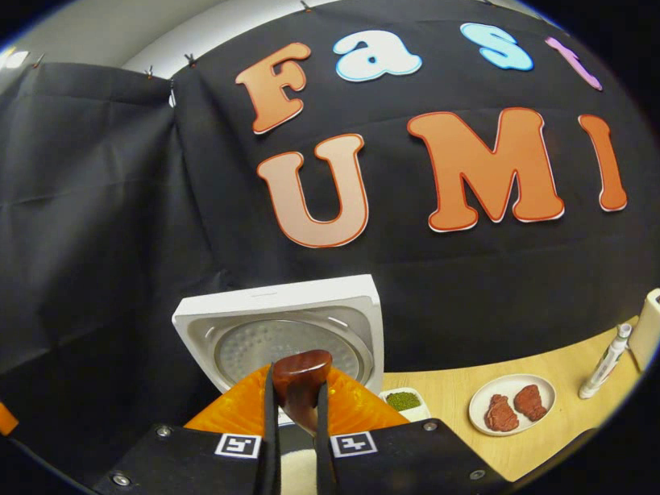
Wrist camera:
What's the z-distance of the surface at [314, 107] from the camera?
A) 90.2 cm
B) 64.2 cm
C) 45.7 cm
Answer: B
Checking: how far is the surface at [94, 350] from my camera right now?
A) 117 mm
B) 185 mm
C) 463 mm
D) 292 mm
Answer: C
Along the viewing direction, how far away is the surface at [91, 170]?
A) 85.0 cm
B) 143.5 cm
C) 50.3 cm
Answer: C
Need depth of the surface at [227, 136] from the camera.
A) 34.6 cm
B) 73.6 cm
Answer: B
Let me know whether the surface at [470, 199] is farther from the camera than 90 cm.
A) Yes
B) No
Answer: B
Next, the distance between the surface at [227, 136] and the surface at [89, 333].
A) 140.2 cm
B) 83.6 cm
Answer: B
